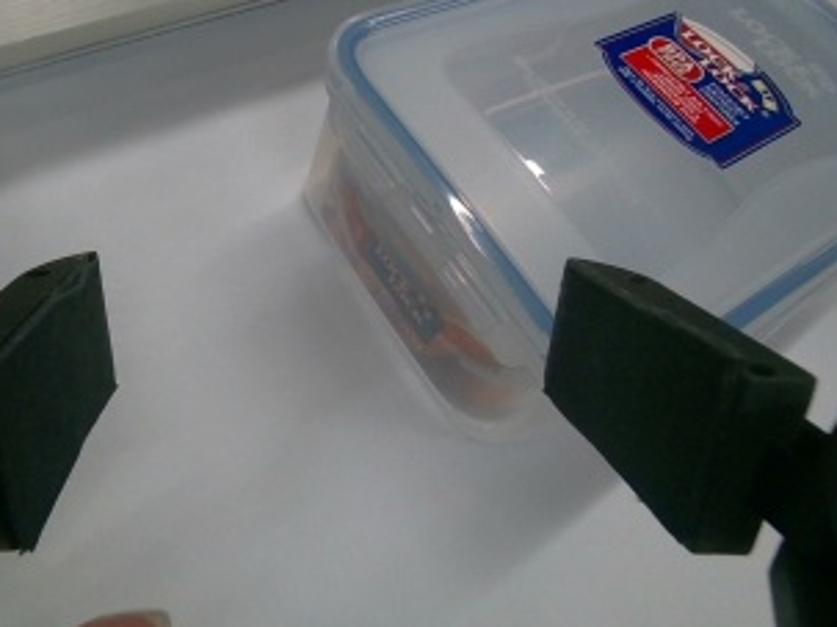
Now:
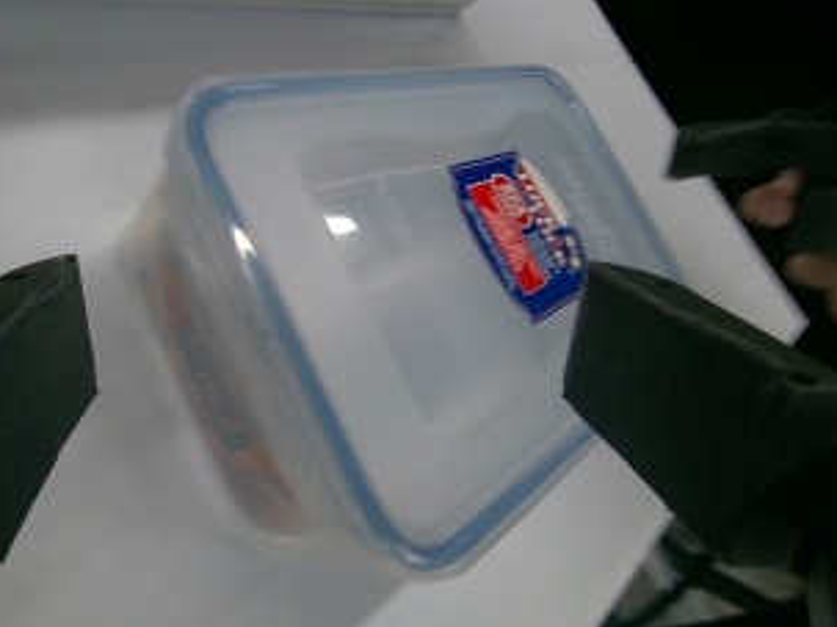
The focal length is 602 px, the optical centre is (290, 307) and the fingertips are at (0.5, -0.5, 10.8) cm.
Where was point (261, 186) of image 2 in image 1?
[412, 91]
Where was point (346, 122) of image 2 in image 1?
[484, 25]
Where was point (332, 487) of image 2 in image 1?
[522, 326]
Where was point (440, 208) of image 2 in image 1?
[594, 80]
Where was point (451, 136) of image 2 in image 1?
[598, 14]
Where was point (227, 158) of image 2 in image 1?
[379, 75]
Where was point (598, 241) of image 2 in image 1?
[800, 80]
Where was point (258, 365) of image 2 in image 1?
[436, 237]
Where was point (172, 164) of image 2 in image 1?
[332, 91]
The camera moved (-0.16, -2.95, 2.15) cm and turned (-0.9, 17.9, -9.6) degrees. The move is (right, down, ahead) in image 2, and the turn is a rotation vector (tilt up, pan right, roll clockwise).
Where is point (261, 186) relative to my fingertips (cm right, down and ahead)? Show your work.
Same point in image 1: (412, 91)
Lens distortion: small
Without the rotation = (412, 91) rotated by (0.9, -17.9, 9.6) degrees = (258, 93)
Parallax in y = 93 - 186 = -93 px
Pixels from centre = 93 - 307 = -214 px
Depth = (focal length · move down - pixels from centre · move ahead) / parallax = (602 · (-2.95) - (-214) · 2.15) / (-93) = (-1775.9 - (-460.1)) / (-93) = -1315.8 / (-93) = 14.1 cm
Right of the camera = (x - centre x) · depth / focal length = (261 - 290) · 14.1 / 602 = -0.7 cm
Down from the camera = (y - centre y) · depth / focal length = (186 - 307) · 14.1 / 602 = -2.8 cm
From the fingertips = (right, down, depth) - fingertips = (-0.7, -2.8, 14.1) - (0.5, -0.5, 10.8) = (-1.2, -2.3, 3.3) cm
Would closing now pinch that exact spot? no
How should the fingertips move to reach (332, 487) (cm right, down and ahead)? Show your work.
Same point in image 1: (522, 326)
Lens distortion: small
Without the rotation = (522, 326) rotated by (0.9, -17.9, 9.6) degrees = (319, 336)
Parallax in y = 336 - 487 = -151 px
Pixels from centre = 336 - 307 = 29 px
Depth = (focal length · move down - pixels from centre · move ahead) / parallax = (602 · (-2.95) - 29 · 2.15) / (-151) = (-1775.9 - 62.35) / (-151) = -1838.25 / (-151) = 12.2 cm
Right of the camera = (x - centre x) · depth / focal length = (332 - 290) · 12.2 / 602 = 0.9 cm
Down from the camera = (y - centre y) · depth / focal length = (487 - 307) · 12.2 / 602 = 3.6 cm
From the fingertips = (right, down, depth) - fingertips = (0.9, 3.6, 12.2) - (0.5, -0.5, 10.8) = (0.4, 4.1, 1.4) cm
Would closing now pinch that exact spot? no
